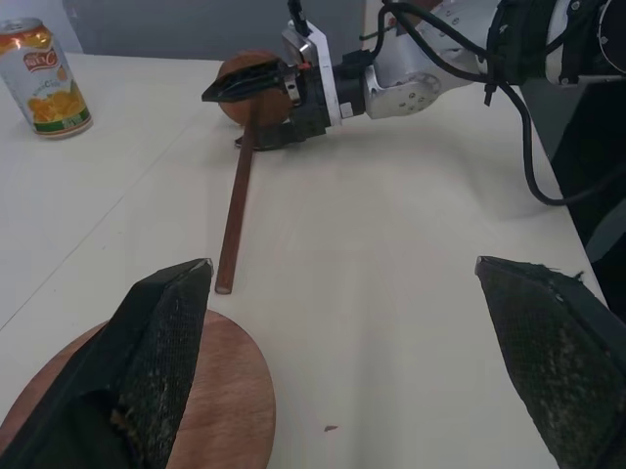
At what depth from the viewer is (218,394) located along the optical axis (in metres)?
0.203

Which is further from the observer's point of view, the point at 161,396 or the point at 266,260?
the point at 266,260

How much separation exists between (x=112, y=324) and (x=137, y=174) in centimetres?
34.5

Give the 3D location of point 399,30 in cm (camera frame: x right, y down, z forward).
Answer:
(7.1, -16.8, 31.4)

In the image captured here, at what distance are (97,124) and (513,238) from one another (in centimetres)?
45.8

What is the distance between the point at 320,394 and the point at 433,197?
0.195m

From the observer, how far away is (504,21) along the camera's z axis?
0.266m

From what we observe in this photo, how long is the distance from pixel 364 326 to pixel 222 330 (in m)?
0.087

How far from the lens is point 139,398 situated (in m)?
0.062

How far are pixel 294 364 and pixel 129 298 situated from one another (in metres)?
0.167

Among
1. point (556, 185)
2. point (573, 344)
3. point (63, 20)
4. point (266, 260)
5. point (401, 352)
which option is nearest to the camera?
point (573, 344)

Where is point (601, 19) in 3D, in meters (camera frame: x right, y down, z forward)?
(0.178, -0.134, 0.237)

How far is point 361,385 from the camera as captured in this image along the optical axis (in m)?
0.217

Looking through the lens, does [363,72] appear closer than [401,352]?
No

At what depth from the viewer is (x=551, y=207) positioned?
321 millimetres

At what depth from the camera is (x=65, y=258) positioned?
29.5cm

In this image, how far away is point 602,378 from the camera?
60 mm

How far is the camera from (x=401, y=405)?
0.686ft

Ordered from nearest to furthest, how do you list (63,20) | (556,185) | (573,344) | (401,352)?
(573,344), (401,352), (556,185), (63,20)

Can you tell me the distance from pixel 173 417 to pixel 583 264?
30.0 cm

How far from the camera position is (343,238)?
300mm

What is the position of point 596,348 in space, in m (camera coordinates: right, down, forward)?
(0.045, 0.018, 0.061)

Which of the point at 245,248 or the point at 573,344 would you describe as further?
the point at 245,248
